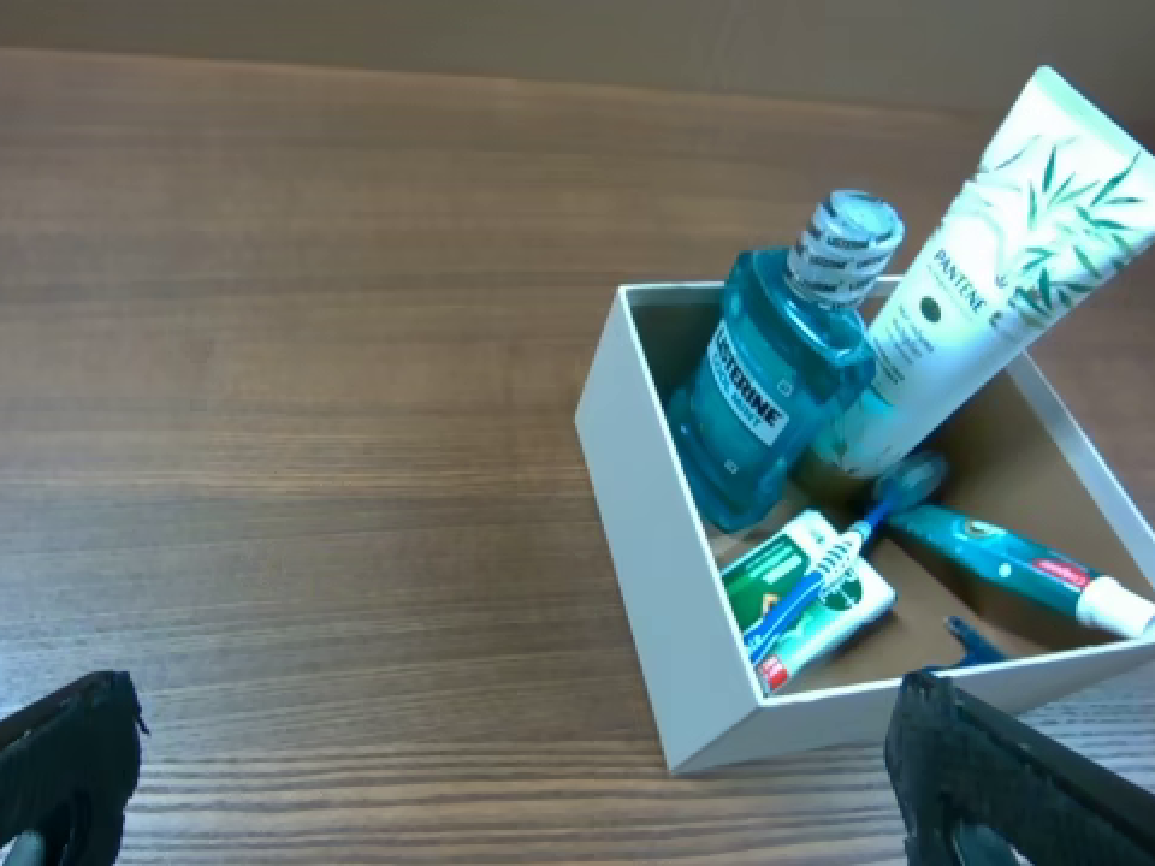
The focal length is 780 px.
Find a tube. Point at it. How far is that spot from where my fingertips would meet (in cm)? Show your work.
Where the fingertips would meet: pixel (510, 711), depth ≈ 9.5 cm
Tube: pixel (1071, 200), depth ≈ 26.8 cm
Ahead = object depth − fingertip depth = 26.8 − 9.5 = 17.3 cm
Right of the fingertips ≈ 19.3 cm
Down from the fingertips ≈ -11.5 cm
Straight-line distance = √(ahead² + right² + down²) = √(17.3² + 19.3² + (-11.5)²) = 28.4 cm
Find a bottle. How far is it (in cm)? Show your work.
Pixel: (788, 369)
Edges: (721, 326), (860, 392)
Size in pixels = √((860 − 721)² + (392 − 326)²) = 154 px
Real size ≈ 6.3 cm
Depth = focal length × real size ÷ size in pixels = 780 × 6.3 ÷ 154 = 31.9 cm
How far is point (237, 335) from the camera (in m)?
0.426
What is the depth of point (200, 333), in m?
0.424
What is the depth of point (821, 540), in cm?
36.6
